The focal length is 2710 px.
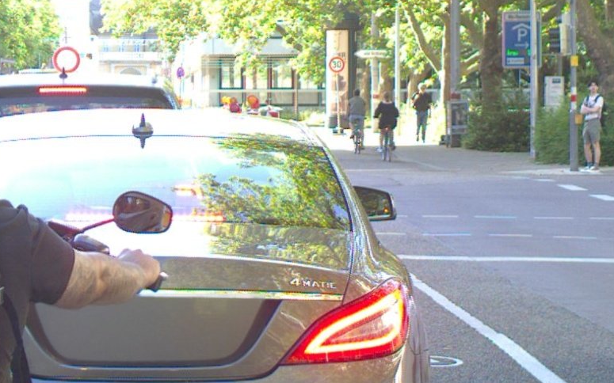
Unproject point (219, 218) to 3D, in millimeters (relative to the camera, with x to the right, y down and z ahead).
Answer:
(-275, 85, 8604)

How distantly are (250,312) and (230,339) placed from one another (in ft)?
0.34

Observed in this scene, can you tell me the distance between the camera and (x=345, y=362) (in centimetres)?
811

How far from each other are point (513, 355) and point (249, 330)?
7.75 m

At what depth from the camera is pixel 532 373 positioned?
1477 cm

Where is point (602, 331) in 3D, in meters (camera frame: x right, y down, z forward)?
(1.89, 0.90, 17.57)

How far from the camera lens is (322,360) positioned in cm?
815

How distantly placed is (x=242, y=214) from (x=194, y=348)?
0.90 m

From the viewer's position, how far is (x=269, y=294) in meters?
8.14

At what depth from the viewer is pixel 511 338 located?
16780 mm

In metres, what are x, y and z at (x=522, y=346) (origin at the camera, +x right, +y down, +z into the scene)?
(1.28, 0.92, 16.25)

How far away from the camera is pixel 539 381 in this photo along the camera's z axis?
1437cm

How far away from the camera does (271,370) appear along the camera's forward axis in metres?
8.08

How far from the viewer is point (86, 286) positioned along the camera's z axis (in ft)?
17.3

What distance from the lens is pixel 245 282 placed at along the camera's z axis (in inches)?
318
